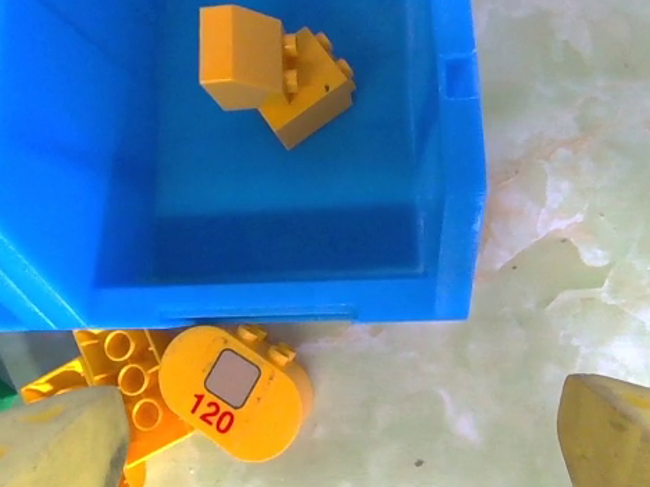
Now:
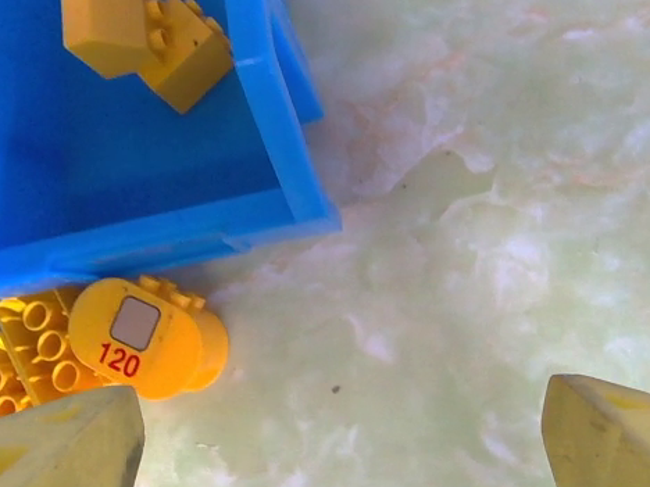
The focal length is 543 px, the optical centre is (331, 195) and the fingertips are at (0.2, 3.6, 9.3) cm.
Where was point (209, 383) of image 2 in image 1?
[291, 440]
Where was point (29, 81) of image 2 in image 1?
[134, 91]
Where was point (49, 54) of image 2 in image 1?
[151, 58]
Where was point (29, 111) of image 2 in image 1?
[131, 126]
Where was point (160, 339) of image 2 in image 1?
[257, 399]
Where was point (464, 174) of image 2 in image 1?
[577, 265]
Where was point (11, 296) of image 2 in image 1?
[101, 328]
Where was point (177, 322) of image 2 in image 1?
[277, 384]
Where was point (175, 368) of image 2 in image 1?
[271, 431]
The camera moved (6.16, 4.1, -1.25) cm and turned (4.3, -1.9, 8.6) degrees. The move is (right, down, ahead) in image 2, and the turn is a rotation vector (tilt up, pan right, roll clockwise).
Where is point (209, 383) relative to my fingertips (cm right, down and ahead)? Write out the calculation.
Same point in image 1: (291, 440)
Lens distortion: small
Without the rotation = (291, 440) rotated by (-4.3, 1.9, -8.6) degrees = (349, 493)
Disparity in x = 349 - 209 = 140 px
Pixels from centre = 349 - 331 = 18 px
Depth = (focal length * move right - pixels from centre * move ahead) / disparity = (543 * 6.16 - 18 * (-1.25)) / 140 = (3344.88 - (-22.5)) / 140 = 3367.38 / 140 = 24.1 cm
Right of the camera = (x - centre x) * depth / focal length = (209 - 331) * 24.1 / 543 = -5.4 cm
Down from the camera = (y - centre y) * depth / focal length = (383 - 195) * 24.1 / 543 = 8.3 cm
Offset = (right, down, depth) - fingertips = (-5.4, 8.3, 24.1) - (0.2, 3.6, 9.3) = (-5.6, 4.7, 14.8) cm
If I closed now, would that point be between the fingertips? no
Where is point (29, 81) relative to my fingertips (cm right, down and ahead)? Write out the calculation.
Same point in image 1: (134, 91)
Lens distortion: small
Without the rotation = (134, 91) rotated by (-4.3, 1.9, -8.6) degrees = (146, 162)
Disparity in x = 146 - 29 = 117 px
Pixels from centre = 146 - 331 = -185 px
Depth = (focal length * move right - pixels from centre * move ahead) / disparity = (543 * 6.16 - (-185) * (-1.25)) / 117 = (3344.88 - 231.25) / 117 = 3113.63 / 117 = 26.6 cm
Right of the camera ~ -15.0 cm
Down from the camera ~ -5.7 cm
Offset = (right, down, depth) - fingertips = (-15.0, -5.7, 26.6) - (0.2, 3.6, 9.3) = (-15.2, -9.3, 17.3) cm
If I closed now, would that point be between the fingertips? no
